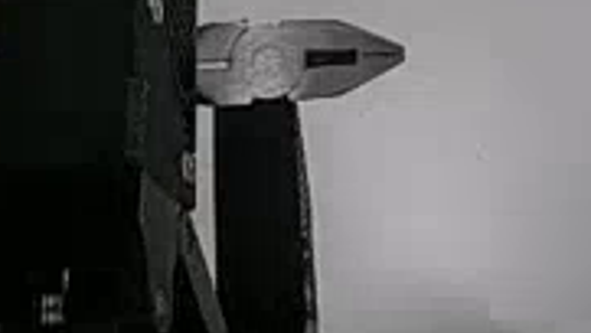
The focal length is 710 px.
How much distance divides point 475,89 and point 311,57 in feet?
0.859

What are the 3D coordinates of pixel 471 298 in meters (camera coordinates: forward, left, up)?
(0.445, -0.100, -0.076)

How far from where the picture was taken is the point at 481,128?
1.438 ft

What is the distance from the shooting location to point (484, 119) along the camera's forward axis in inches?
17.28

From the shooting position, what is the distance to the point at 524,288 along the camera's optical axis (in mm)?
468

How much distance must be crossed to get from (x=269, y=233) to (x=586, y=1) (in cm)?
34.8

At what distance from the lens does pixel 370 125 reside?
1.297ft

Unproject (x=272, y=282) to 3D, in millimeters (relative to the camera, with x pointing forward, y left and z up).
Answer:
(211, 7, -33)

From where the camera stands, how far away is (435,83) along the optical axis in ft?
1.369

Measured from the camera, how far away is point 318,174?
381mm

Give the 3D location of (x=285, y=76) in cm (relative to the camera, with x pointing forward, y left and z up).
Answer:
(19.0, 0.3, 2.4)

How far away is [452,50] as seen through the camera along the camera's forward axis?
0.421 m

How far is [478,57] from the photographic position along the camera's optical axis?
0.432m

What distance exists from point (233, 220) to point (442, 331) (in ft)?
0.824

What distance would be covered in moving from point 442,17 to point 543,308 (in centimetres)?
19.5

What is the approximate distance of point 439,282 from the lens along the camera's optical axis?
1.415 ft
